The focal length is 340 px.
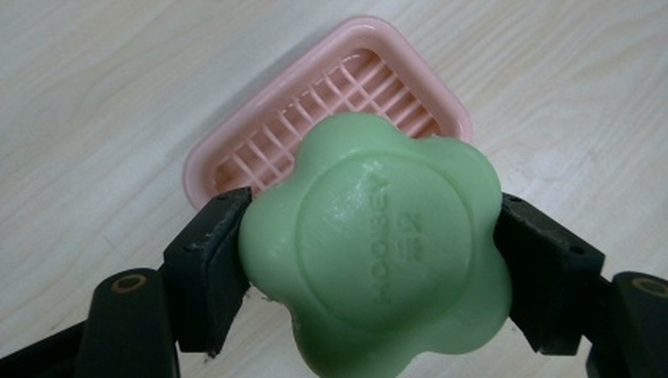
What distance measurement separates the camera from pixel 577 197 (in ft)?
0.66

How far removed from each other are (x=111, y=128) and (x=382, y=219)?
165mm

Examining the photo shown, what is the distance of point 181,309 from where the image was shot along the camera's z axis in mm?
68

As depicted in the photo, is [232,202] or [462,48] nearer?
[232,202]

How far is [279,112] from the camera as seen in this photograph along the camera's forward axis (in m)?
0.17

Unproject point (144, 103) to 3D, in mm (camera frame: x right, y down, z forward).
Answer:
(-98, -45, 177)

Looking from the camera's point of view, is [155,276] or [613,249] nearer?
[155,276]

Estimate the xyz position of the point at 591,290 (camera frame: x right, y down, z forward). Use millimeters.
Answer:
(51, 20, 67)

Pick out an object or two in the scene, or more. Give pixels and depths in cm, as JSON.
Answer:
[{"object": "pink soap dish", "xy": [238, 150], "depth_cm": 16.2}, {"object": "green soap", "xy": [378, 254], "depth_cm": 7.4}]

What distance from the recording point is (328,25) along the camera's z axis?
0.19 meters

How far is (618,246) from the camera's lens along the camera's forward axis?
20.1 cm

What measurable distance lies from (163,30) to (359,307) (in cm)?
17.9

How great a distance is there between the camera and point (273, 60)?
18.4 cm

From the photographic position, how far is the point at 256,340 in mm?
178

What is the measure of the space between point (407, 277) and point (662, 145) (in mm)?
233

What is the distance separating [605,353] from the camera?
63 mm

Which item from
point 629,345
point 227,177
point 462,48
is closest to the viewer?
point 629,345

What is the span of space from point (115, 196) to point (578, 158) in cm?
26.0
